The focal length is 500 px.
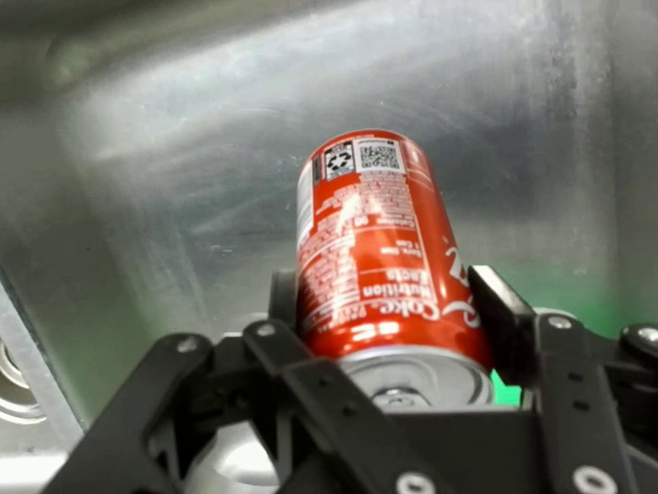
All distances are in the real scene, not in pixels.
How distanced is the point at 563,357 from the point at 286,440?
0.194 feet

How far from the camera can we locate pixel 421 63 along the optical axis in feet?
1.034

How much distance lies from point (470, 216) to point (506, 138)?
5.7 cm

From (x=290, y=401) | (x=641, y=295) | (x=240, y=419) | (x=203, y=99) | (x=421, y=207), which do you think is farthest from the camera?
(x=203, y=99)

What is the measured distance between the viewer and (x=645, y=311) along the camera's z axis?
0.952ft

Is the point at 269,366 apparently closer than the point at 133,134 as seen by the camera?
Yes

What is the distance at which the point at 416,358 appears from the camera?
5.00 inches

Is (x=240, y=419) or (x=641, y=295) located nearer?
(x=240, y=419)

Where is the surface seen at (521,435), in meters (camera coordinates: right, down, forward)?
(0.034, 0.033, 0.092)

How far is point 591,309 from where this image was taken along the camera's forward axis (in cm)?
33.7

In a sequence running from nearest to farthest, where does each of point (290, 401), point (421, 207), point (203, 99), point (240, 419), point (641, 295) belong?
point (290, 401), point (240, 419), point (421, 207), point (641, 295), point (203, 99)

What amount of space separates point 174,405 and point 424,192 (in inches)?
4.28

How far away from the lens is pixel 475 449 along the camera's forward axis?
0.089m

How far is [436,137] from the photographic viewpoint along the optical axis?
0.333 m

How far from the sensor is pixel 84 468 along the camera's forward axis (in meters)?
0.079

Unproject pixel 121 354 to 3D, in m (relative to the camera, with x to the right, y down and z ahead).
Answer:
(-0.150, 0.077, 0.352)

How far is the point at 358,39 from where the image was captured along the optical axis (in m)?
0.313

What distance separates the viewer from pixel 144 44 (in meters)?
0.322

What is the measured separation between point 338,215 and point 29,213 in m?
0.225

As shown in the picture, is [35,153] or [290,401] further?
[35,153]

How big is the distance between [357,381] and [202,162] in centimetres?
26.3

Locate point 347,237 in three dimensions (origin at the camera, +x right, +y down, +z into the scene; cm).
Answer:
(0.5, -0.3, 15.2)

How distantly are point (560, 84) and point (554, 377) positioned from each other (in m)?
0.251
